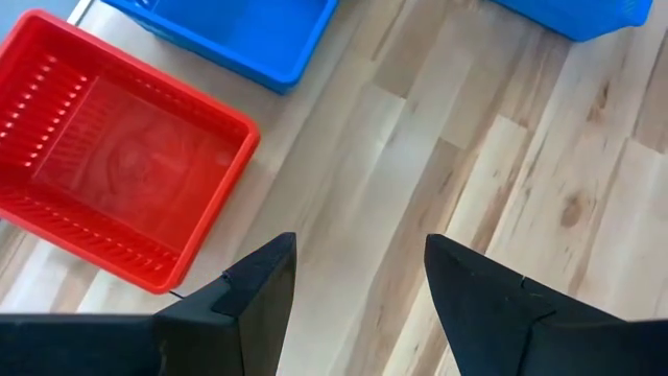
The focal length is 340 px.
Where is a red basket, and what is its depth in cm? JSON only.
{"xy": [126, 150], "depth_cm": 26.4}
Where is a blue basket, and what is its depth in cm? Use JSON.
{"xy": [256, 36], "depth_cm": 29.3}
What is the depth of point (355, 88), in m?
0.33
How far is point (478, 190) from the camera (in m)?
0.33
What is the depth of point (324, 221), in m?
0.31
